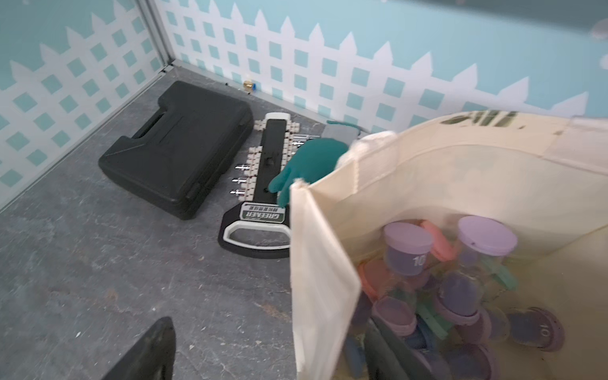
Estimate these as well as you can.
Q: Find the distance between pixel (x=312, y=39) and the camera. Use millimeters.
A: 487 mm
Q: distance from camera to pixel (x=446, y=145) (millimeters)?
A: 233 mm
Q: what is distance of pixel (x=122, y=141) to the camera
Use millimeters.
A: 443 mm
Q: Of pixel (x=428, y=52) and pixel (x=507, y=257), which is a longer way from the camera?
A: pixel (x=428, y=52)
Q: I'd like the distance from the camera to pixel (x=469, y=338). Use millimeters.
A: 330 mm
